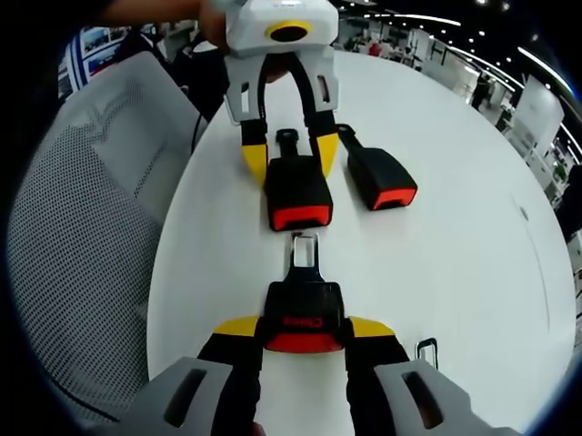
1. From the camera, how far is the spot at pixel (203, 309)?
Close to 13.1 centimeters.
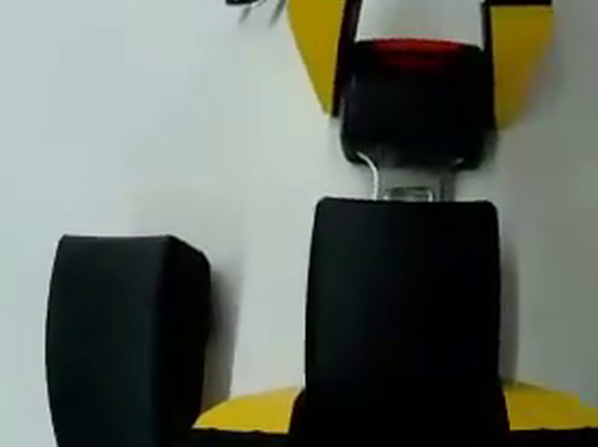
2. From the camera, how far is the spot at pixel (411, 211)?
Close to 11.9 centimeters.
